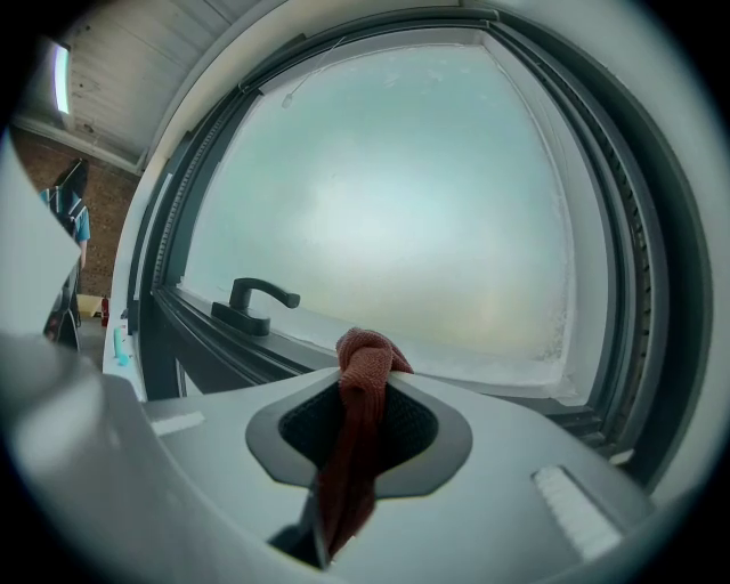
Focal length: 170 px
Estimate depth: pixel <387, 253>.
17.5cm
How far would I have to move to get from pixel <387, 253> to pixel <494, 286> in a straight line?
11.0cm
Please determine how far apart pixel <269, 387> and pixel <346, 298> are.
12.1cm
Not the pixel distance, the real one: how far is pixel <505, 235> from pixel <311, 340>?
23.5cm
